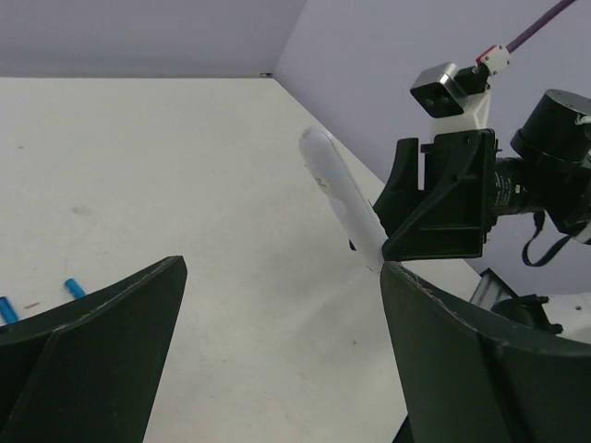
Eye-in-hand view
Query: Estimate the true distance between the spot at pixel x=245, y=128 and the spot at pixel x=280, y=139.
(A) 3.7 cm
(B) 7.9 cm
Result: B
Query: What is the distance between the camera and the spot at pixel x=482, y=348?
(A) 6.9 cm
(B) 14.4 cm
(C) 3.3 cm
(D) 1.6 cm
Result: A
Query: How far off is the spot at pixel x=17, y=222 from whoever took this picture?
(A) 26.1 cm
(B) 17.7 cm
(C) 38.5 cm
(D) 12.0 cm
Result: C
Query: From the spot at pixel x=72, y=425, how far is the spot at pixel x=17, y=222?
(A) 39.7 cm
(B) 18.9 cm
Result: A
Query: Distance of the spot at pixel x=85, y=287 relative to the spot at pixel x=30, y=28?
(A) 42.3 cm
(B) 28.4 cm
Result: A
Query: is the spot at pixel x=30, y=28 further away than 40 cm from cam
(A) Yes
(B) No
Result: A
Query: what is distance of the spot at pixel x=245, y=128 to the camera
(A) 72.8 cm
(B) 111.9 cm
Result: A
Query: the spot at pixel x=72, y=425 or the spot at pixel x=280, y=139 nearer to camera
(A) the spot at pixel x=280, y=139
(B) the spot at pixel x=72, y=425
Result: B
